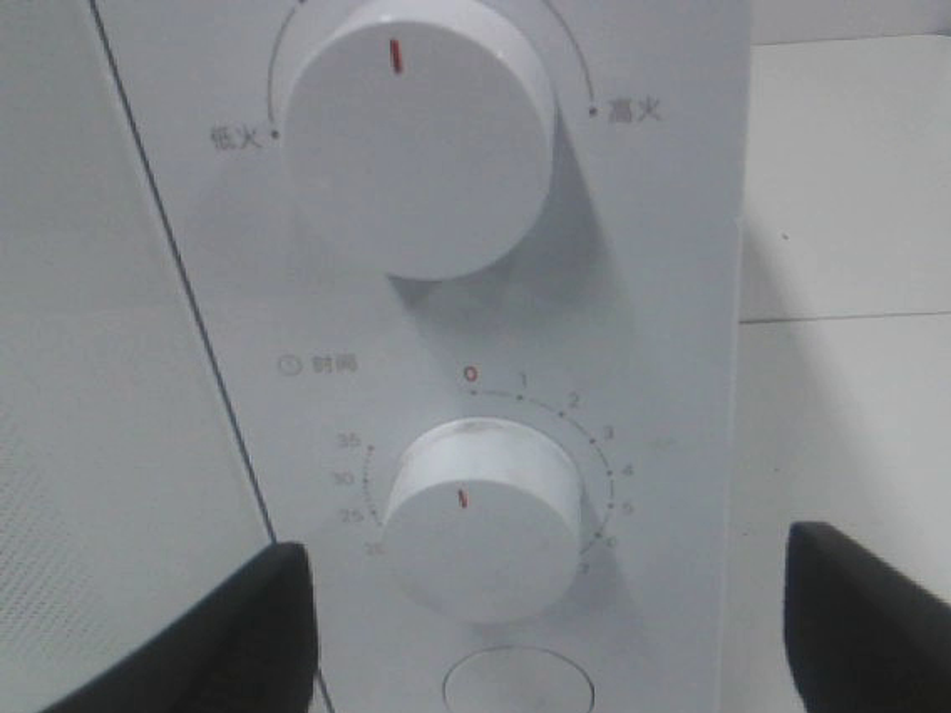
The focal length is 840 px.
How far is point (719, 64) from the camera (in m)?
0.118
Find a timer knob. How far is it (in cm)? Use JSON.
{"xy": [488, 524], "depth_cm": 14.3}
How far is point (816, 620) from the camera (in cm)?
10.7
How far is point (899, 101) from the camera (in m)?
0.714
